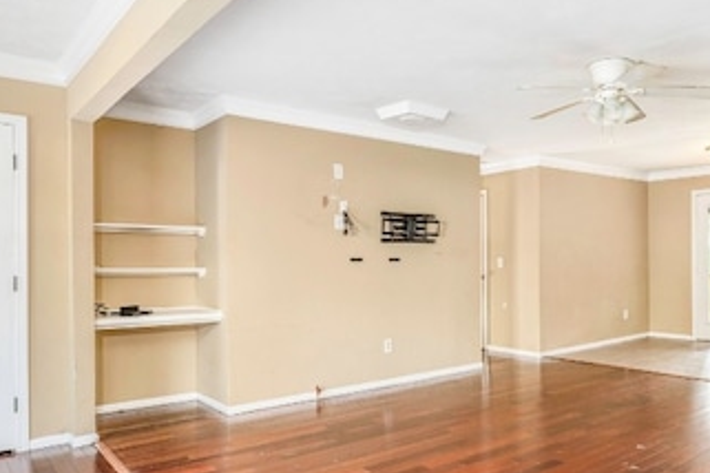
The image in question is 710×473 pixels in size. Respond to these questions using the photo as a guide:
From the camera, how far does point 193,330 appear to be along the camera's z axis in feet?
18.3

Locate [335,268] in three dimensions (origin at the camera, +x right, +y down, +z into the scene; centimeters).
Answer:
(-13, 30, 550)

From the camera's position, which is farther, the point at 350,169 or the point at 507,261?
the point at 507,261

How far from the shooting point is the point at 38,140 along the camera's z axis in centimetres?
446

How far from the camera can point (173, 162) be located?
5.59m

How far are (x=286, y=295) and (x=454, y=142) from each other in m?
2.41

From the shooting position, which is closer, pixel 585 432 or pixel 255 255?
pixel 585 432

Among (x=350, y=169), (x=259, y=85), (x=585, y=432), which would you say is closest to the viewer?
(x=585, y=432)

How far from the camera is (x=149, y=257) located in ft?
17.8

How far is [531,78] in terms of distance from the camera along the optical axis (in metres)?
4.20

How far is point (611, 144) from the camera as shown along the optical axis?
6.28 metres

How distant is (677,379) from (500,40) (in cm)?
390

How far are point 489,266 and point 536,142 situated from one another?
2.02 m

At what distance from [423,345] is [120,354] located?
2.66 m

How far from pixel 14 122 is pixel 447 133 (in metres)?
3.50

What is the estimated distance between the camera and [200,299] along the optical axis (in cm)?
552

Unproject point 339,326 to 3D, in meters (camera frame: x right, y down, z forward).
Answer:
(-0.10, 0.82, 5.50)

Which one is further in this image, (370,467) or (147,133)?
(147,133)

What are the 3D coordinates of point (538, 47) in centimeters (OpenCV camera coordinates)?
(114, -115, 360)

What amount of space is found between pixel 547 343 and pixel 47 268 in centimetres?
517

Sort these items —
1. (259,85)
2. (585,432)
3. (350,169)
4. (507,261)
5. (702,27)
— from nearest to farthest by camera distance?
(702,27) < (585,432) < (259,85) < (350,169) < (507,261)

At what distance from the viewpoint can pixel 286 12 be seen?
334 centimetres

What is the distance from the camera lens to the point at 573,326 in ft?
24.0
